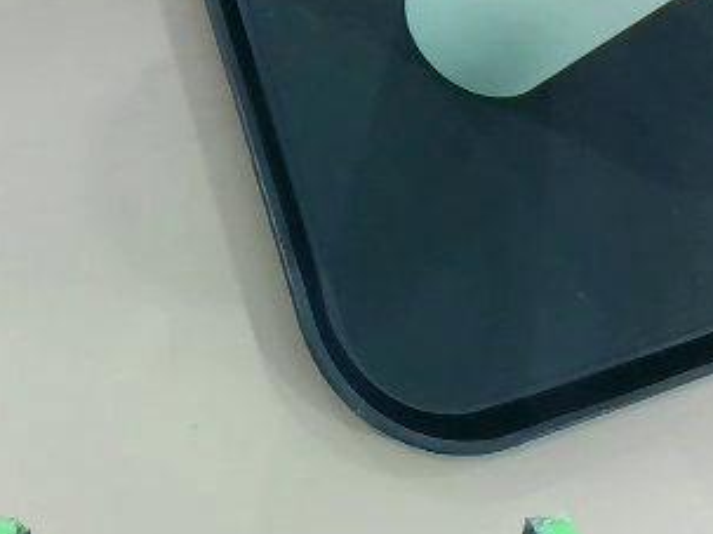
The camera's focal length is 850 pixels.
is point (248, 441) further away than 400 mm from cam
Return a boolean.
False
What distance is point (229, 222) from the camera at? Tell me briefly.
Close to 291 mm.
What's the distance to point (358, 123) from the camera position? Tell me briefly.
Looks like 311 mm.
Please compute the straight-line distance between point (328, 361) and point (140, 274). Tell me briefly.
Roughly 69 mm in a straight line.
